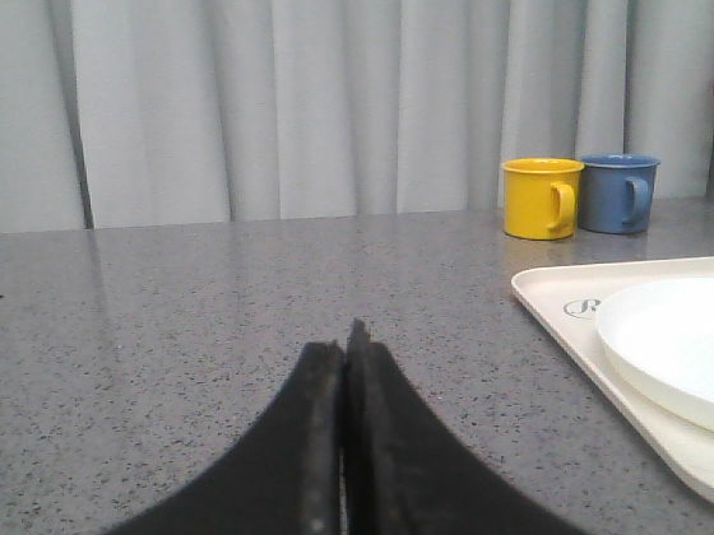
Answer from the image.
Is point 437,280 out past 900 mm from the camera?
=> nope
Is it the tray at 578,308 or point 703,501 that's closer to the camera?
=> point 703,501
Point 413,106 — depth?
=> roughly 68.8 cm
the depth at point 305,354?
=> roughly 11.4 cm
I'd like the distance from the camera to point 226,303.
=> roughly 46.9 cm
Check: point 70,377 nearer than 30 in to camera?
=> yep
